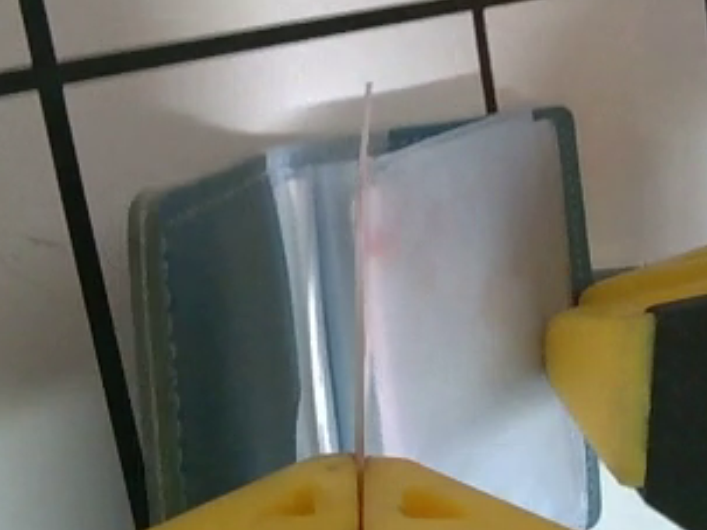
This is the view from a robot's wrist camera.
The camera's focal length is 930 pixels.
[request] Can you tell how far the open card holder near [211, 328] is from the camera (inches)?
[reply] The open card holder near [211, 328] lies at roughly 6.2in from the camera.
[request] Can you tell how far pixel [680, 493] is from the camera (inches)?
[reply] Pixel [680, 493] lies at roughly 6.7in from the camera.
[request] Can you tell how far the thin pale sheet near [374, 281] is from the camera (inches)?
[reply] The thin pale sheet near [374, 281] lies at roughly 6.9in from the camera.
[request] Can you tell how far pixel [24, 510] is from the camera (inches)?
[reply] Pixel [24, 510] lies at roughly 5.7in from the camera.
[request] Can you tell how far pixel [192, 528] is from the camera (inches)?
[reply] Pixel [192, 528] lies at roughly 3.0in from the camera.
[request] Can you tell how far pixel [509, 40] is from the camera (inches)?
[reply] Pixel [509, 40] lies at roughly 8.2in from the camera.
